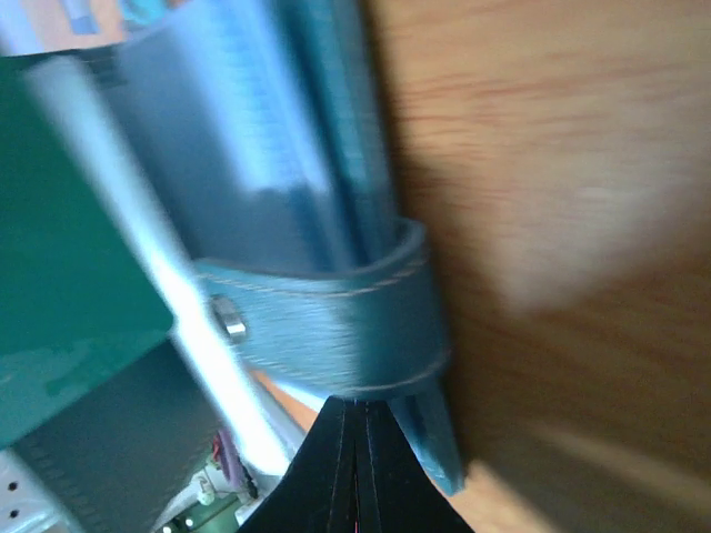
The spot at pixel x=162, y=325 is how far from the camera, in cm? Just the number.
8.0
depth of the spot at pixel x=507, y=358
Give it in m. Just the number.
0.063
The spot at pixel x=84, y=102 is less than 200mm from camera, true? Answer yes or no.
yes
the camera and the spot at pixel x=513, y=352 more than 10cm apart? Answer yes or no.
no
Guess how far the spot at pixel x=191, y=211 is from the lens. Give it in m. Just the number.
0.086
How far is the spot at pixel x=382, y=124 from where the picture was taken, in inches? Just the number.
2.4
